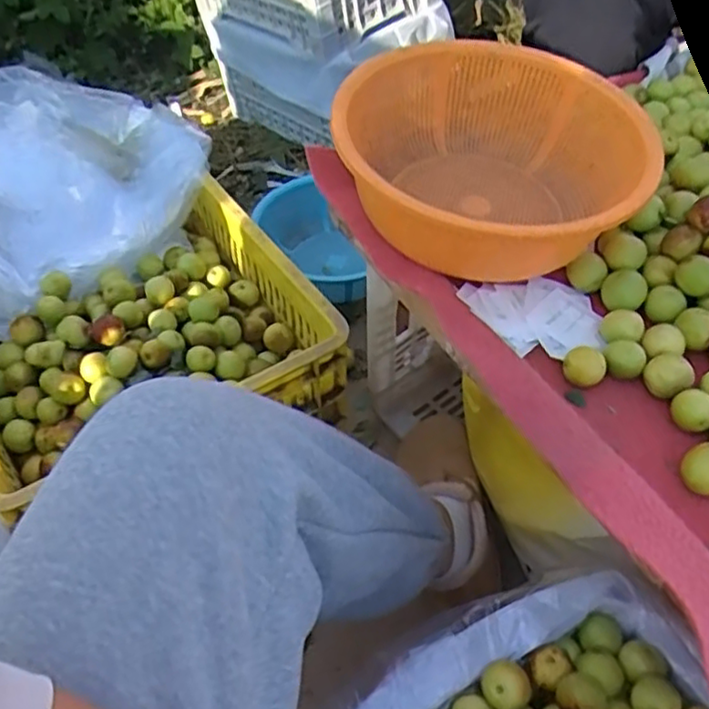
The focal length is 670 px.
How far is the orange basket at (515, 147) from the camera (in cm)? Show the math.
Opposite edges: (337, 155), (663, 155)
Physical span ≈ 28.6 cm
Span in pixels = 663 − 337 = 326 px
Distance = focal length × physical span ÷ span in pixels = 670 × 28.6 ÷ 326 = 58.8 cm
